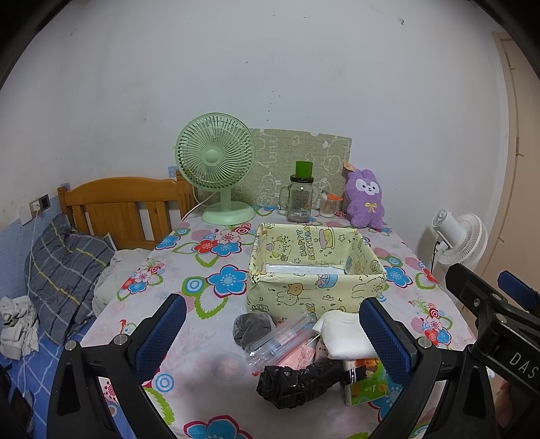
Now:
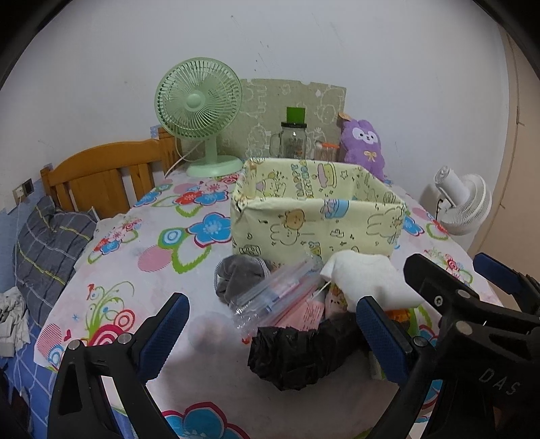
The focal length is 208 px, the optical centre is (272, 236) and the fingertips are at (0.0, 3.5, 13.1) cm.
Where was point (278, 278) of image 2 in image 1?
[281, 330]
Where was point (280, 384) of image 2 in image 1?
[278, 404]
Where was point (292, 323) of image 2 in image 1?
[289, 363]
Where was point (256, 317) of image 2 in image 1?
[263, 358]
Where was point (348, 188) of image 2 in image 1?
[344, 249]
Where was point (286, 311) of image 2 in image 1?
[286, 354]
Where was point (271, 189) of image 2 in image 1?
[279, 249]
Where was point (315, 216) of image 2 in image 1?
[311, 287]
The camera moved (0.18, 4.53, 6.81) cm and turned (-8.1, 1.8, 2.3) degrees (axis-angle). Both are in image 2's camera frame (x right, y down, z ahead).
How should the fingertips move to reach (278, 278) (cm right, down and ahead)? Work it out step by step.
Same point in image 1: (281, 330)
Lens distortion: too large to triangulate
Depth: about 19.1 cm
Right of the camera = (x - centre x) * depth / focal length = (278 - 272) * 19.1 / 208 = 0.6 cm
Down from the camera = (y - centre y) * depth / focal length = (278 - 236) * 19.1 / 208 = 3.9 cm
Offset = (right, down, depth) - fingertips = (0.6, 3.9, 19.1) - (0.0, 3.5, 13.1) = (0.6, 0.4, 6.0) cm
Between the fingers? no
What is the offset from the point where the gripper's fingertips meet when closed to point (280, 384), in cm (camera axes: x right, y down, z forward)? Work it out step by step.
Same point in image 1: (278, 404)
Lens distortion: too large to triangulate
Depth: about 12.1 cm
Right of the camera: about 0.6 cm
Down from the camera: about 10.6 cm
Offset = (right, down, depth) - fingertips = (0.6, 10.6, 12.1) - (0.0, 3.5, 13.1) = (0.6, 7.1, -1.0) cm
Between the fingers? no
